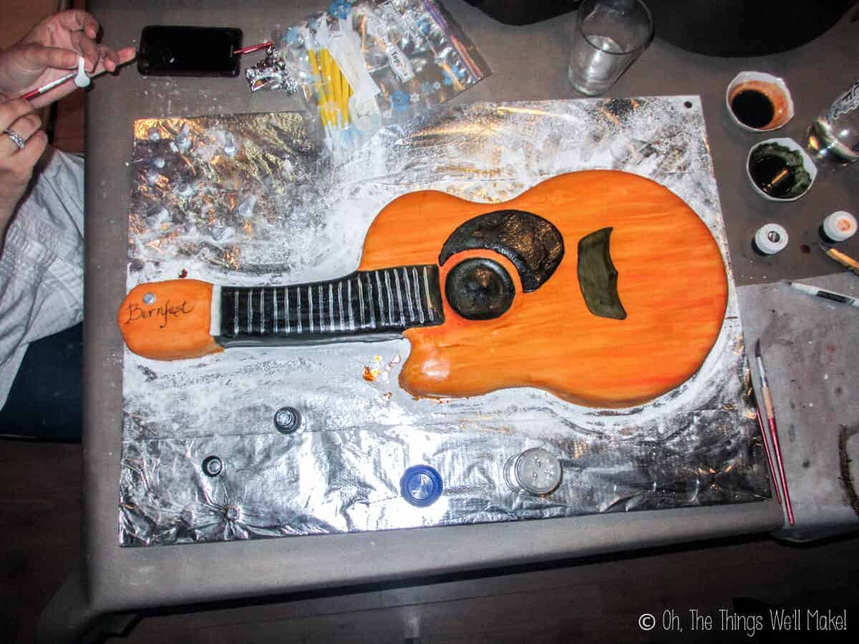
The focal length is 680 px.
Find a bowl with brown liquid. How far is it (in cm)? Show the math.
Pixel: (759, 101)
Edge pixels: (727, 89), (793, 116)
Size in pixels = sqrt((793 - 727)**2 + (116 - 89)**2) = 71 px
Physical size ~ 7.8 cm
Depth = focal length * physical size / size in pixels = 680 * 7.8 / 71 = 74.7 cm
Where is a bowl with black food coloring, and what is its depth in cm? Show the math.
Pixel: (780, 169)
Edge pixels: (748, 155), (812, 183)
Size in pixels = sqrt((812 - 748)**2 + (183 - 155)**2) = 70 px
Physical size ~ 7.5 cm
Depth = focal length * physical size / size in pixels = 680 * 7.5 / 70 = 72.9 cm
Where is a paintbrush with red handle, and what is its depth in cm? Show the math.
Pixel: (773, 428)
Edge pixels: (756, 342), (792, 524)
Size in pixels = sqrt((792 - 756)**2 + (524 - 342)**2) = 186 px
Physical size ~ 18.6 cm
Depth = focal length * physical size / size in pixels = 680 * 18.6 / 186 = 68.0 cm
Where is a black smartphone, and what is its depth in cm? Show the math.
Pixel: (189, 51)
Edge pixels: (137, 51), (240, 47)
Size in pixels = sqrt((240 - 137)**2 + (51 - 47)**2) = 103 px
Physical size ~ 11.1 cm
Depth = focal length * physical size / size in pixels = 680 * 11.1 / 103 = 73.3 cm
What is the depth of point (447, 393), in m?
0.664
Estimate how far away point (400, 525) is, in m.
0.642
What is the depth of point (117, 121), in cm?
72.2
